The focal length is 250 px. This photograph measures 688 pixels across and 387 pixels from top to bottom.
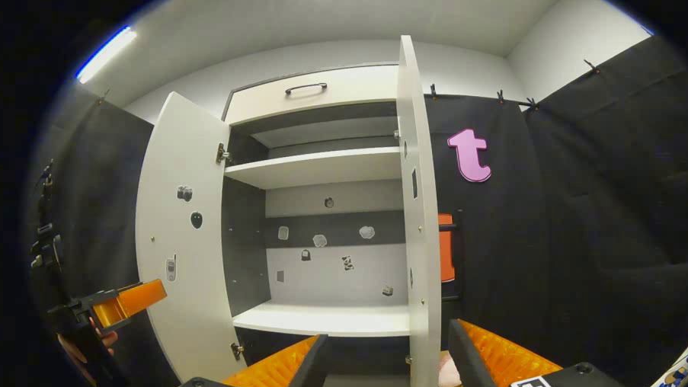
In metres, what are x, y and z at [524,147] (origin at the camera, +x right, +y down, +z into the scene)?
(0.406, -0.142, 0.446)

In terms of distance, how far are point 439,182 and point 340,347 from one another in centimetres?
39.2

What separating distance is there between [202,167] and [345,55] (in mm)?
794

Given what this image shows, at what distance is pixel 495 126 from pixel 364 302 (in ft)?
1.698

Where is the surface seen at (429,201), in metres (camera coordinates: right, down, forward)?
(0.044, 0.004, 0.121)

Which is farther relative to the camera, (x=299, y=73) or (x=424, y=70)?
(x=424, y=70)

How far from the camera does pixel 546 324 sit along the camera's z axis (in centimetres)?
32.2

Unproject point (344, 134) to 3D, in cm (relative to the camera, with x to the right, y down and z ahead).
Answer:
(-0.1, -11.2, 39.5)

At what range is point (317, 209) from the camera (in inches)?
16.40

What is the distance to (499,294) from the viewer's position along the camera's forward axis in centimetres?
37.6

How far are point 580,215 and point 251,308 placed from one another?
0.634m

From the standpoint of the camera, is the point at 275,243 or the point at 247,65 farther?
the point at 247,65

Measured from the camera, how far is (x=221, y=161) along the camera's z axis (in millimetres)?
302

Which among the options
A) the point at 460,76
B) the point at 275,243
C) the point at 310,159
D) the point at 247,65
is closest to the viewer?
the point at 310,159

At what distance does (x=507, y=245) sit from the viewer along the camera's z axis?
1.307ft

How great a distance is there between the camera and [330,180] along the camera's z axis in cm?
38.9

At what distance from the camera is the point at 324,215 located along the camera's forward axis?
41.3cm

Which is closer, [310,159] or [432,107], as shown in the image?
[310,159]

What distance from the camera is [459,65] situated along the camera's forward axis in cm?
69.4

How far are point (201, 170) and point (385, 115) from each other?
0.254 m

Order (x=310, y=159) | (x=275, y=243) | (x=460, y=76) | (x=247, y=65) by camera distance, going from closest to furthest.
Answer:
(x=310, y=159) < (x=275, y=243) < (x=460, y=76) < (x=247, y=65)

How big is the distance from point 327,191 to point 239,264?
19.8 centimetres

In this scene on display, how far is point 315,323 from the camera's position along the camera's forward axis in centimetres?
26.0
